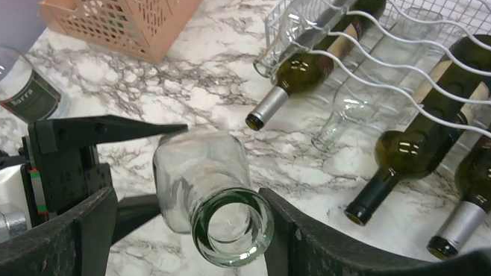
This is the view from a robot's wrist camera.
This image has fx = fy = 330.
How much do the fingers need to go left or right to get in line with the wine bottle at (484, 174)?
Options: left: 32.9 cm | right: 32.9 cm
right: 32.9 cm
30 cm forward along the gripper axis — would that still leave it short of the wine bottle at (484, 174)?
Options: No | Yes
No
